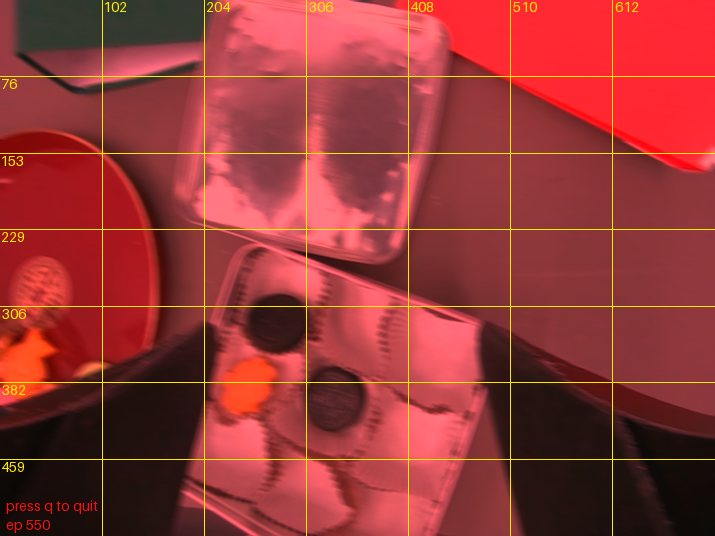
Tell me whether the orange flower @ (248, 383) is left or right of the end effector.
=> left
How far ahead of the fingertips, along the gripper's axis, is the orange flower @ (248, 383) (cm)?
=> 6.4
